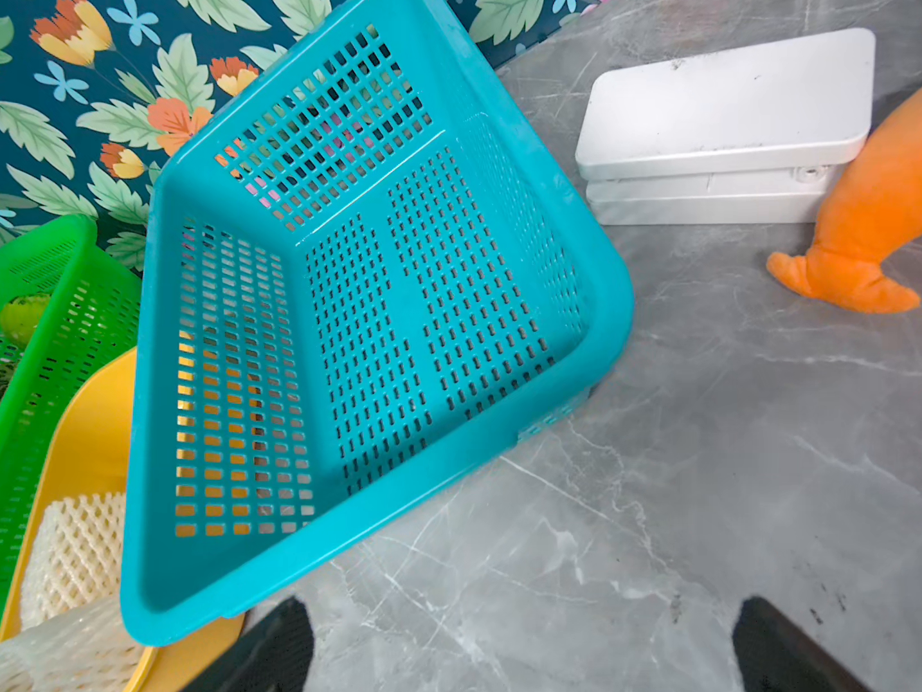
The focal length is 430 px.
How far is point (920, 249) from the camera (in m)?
0.22
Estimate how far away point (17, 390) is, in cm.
32.9
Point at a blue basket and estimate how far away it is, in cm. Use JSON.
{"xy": [607, 314], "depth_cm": 15.6}
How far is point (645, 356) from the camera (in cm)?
25.5
